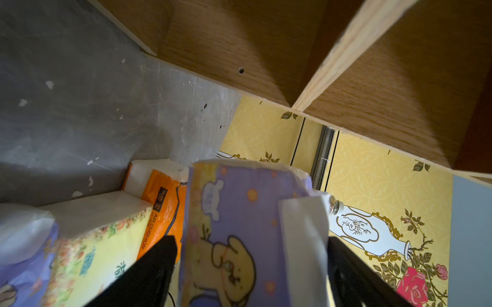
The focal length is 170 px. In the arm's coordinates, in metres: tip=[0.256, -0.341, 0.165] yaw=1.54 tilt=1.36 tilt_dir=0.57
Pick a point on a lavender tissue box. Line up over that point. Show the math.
Lavender tissue box: pixel (239, 239)
Where the gripper would land: (3, 141)
Offset right in the image ≈ 0.007 m
Offset up in the image ≈ 0.019 m (measured in the arm's xy plane; from this camera angle, the point appears below the landing spot)
Image right, in the arm's axes = (cos(yaw), sin(yaw)) = (cos(1.54), sin(1.54)) = (0.031, 1.000)
Image up, in the arm's axes = (-sin(yaw), cos(yaw)) = (-1.000, 0.031)
Move = offset right × image right + offset up × image up = 0.007 × (0.031, 1.000) + 0.019 × (-1.000, 0.031) = (-0.019, 0.008) m
New position = tip + move = (0.256, -0.341) + (-0.019, 0.008) = (0.237, -0.333) m
Length of the move = √((-0.019)² + 0.008²) = 0.021 m
Already lined up (within 0.02 m)? 0.021 ≥ 0.02, so no
